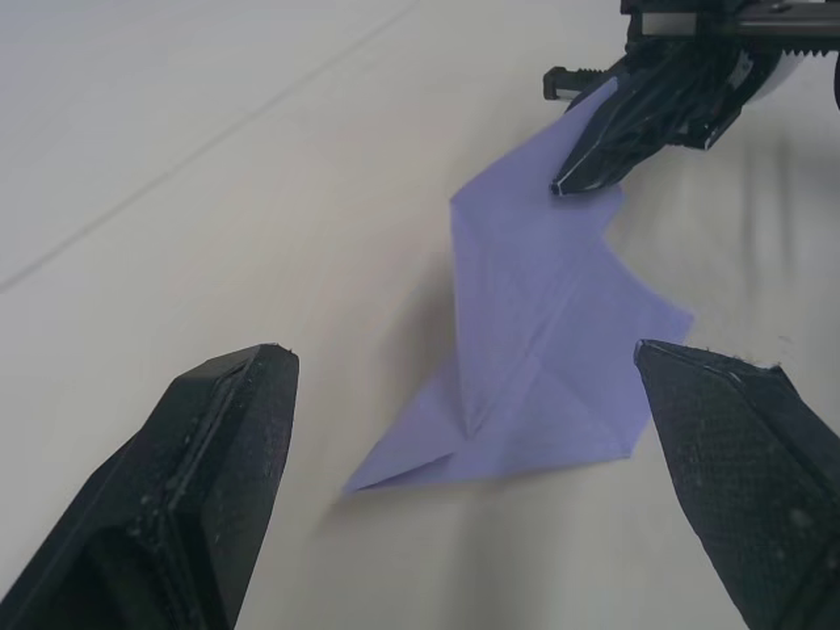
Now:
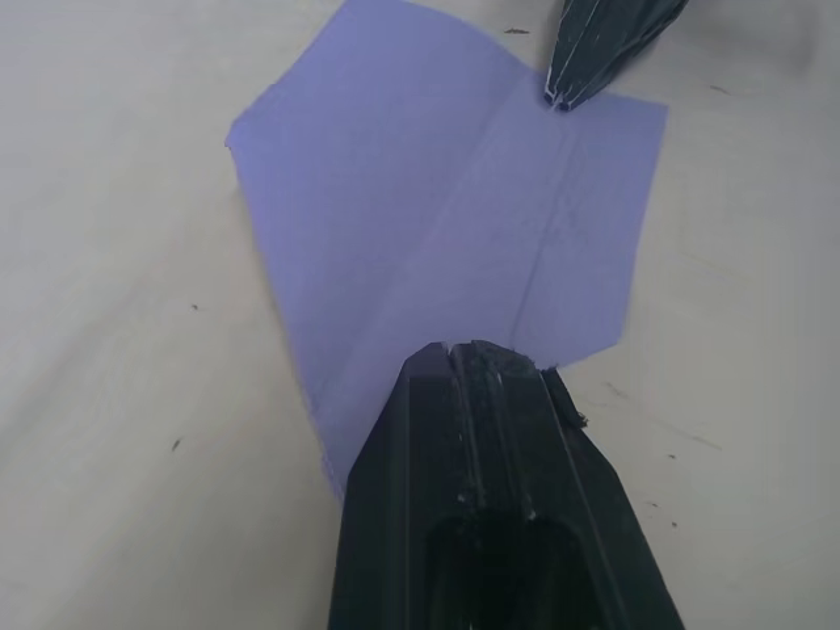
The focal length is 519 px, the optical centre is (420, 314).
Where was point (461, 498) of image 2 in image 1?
on the gripper
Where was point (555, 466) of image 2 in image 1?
on the gripper
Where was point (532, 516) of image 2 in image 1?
on the gripper
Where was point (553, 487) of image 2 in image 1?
on the gripper
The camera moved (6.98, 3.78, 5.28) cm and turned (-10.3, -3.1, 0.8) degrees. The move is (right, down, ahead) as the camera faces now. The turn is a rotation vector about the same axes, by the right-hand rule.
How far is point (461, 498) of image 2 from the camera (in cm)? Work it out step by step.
Same point in image 1: it moves with the camera, so can't triangulate
Estimated depth ≈ 5.7 cm
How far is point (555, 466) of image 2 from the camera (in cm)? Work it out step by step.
Same point in image 1: it moves with the camera, so can't triangulate
Estimated depth ≈ 6.0 cm
